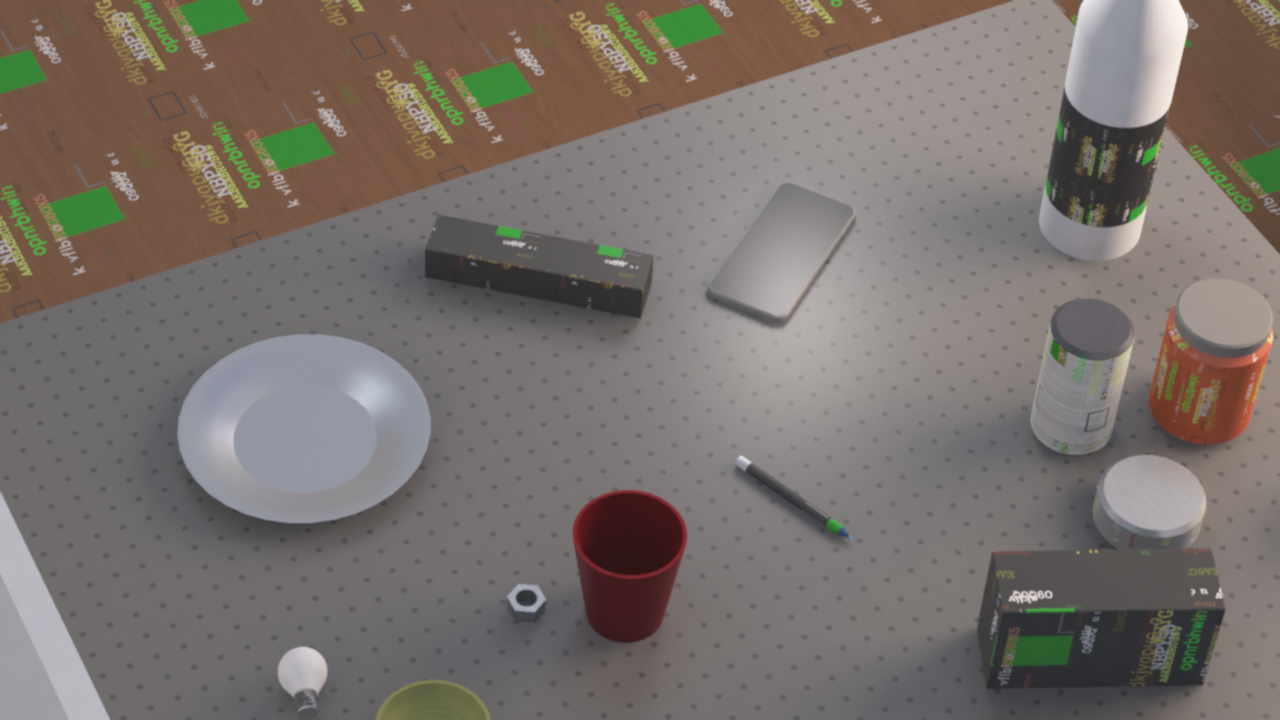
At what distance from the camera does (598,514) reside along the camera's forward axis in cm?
228.8

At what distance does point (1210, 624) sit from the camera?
224.6 centimetres

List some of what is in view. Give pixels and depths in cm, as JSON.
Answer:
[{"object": "jar", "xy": [1211, 361], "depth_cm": 239.4}, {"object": "pen", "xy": [792, 497], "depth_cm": 240.1}]

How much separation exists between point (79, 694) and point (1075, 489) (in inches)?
39.55

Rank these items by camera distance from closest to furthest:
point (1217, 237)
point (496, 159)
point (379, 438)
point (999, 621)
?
1. point (999, 621)
2. point (379, 438)
3. point (1217, 237)
4. point (496, 159)

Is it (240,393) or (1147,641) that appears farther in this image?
(240,393)

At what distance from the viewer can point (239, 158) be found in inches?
151.74

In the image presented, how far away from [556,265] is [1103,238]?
0.467 metres

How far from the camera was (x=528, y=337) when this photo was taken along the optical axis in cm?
251.7

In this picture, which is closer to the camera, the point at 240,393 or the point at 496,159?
the point at 240,393

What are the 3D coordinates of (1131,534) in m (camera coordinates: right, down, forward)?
(0.381, 0.135, 2.364)

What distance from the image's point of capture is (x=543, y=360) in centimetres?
250.0

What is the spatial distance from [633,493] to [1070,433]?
1.244ft

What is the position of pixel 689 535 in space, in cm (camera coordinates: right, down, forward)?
(3.9, 13.7, 238.1)

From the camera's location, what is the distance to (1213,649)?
7.444ft

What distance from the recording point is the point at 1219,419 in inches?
96.01

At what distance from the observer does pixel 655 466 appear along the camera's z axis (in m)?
2.427

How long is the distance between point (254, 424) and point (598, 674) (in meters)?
0.364
